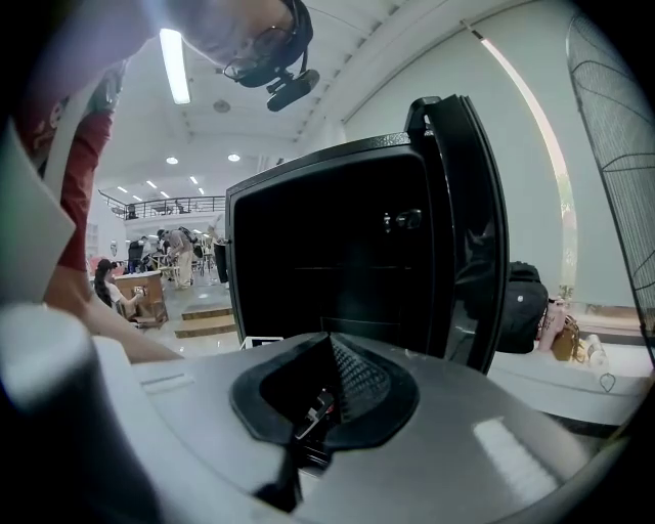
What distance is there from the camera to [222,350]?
122.2 centimetres

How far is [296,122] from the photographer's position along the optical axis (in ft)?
6.21

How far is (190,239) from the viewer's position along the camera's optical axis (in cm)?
260.8

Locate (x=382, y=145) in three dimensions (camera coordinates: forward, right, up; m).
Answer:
(0.156, 0.063, 0.135)

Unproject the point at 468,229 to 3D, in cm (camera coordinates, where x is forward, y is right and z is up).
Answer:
(10.3, 11.6, 2.4)

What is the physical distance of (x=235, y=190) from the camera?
0.26 m

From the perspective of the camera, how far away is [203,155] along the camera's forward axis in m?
1.79

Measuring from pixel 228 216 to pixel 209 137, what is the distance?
2.94 m

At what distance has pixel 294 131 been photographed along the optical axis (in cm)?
209.7

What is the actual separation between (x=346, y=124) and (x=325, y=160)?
2.13 m

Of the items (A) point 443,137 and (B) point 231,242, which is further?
(B) point 231,242

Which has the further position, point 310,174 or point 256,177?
point 256,177

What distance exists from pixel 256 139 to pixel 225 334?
9.689ft

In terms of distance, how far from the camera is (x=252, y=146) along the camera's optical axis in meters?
2.11

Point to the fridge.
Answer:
(329, 256)

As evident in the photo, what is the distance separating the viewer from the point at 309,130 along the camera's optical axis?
6.432 feet

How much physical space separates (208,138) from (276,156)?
1213mm
